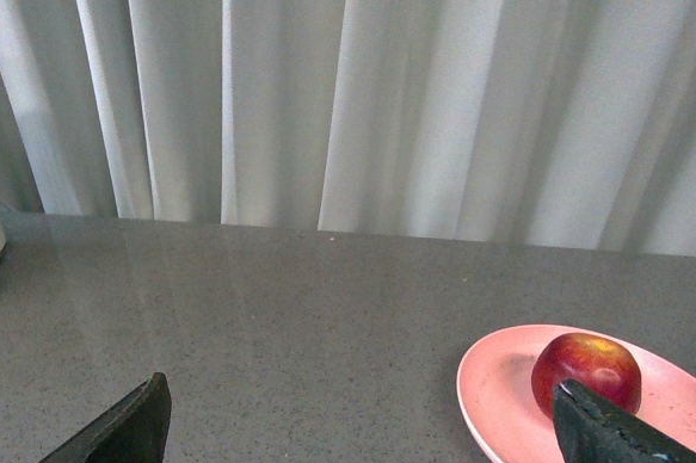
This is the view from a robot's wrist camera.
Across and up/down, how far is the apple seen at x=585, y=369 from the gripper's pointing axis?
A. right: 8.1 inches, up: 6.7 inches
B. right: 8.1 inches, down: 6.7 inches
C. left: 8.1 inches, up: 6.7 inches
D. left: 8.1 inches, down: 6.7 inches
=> B
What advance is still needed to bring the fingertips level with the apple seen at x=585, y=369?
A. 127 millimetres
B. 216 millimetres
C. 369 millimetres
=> B
